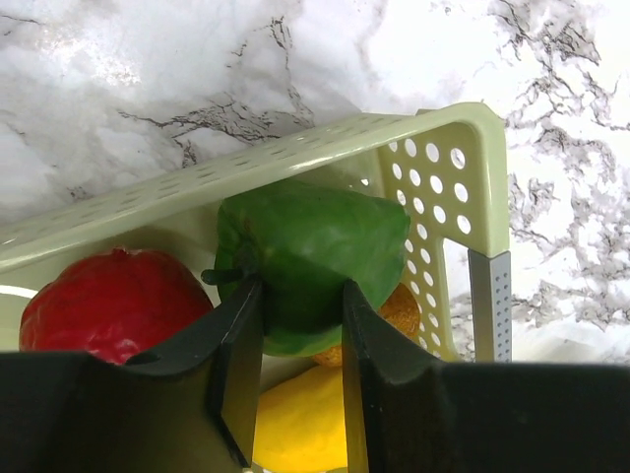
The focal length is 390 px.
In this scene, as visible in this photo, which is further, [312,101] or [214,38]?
[312,101]

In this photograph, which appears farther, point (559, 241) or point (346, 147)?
point (559, 241)

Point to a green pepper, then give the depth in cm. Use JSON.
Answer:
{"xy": [305, 245], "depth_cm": 13.0}

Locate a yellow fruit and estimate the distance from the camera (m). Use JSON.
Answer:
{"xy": [295, 424], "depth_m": 0.055}

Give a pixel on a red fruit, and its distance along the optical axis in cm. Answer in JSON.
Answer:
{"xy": [108, 306], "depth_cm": 13.9}

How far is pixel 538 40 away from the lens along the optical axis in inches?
8.69

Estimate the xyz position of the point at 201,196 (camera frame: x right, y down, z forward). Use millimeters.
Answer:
(-35, -13, 114)

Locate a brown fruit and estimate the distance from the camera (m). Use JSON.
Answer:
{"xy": [404, 309], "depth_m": 0.211}

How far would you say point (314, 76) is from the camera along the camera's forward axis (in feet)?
0.62

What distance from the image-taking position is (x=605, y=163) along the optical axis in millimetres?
274

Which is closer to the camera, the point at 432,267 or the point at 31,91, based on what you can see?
the point at 31,91

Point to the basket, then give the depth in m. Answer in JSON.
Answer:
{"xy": [295, 157], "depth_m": 0.120}

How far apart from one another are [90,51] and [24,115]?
38 millimetres

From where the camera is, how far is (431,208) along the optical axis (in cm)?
17.9

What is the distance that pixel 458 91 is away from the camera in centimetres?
21.6

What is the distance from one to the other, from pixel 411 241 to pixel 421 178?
1.58 inches

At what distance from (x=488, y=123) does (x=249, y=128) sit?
109mm

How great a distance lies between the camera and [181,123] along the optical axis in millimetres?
179

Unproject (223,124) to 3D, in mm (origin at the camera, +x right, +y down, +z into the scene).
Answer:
(-45, -56, 184)

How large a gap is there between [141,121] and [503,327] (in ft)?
0.63

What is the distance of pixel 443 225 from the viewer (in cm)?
17.6

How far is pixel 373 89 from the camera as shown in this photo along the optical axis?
201 millimetres
